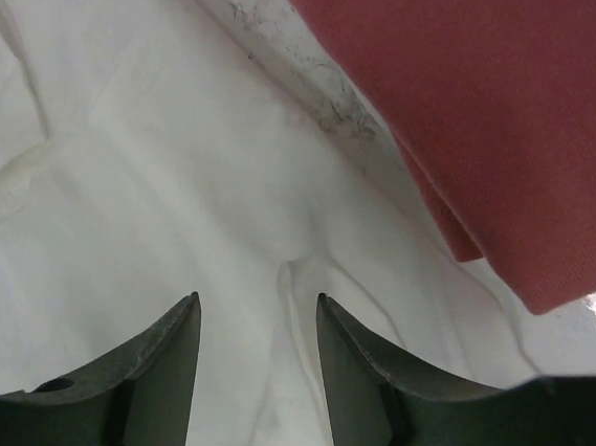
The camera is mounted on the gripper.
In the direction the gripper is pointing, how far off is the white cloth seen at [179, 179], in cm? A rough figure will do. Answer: 10 centimeters.
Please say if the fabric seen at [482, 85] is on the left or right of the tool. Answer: Right.
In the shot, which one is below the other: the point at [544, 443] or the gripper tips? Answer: The point at [544, 443].
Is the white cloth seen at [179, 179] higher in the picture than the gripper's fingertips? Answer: Yes.
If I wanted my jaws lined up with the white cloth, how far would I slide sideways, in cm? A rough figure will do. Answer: Left by 4 centimeters.
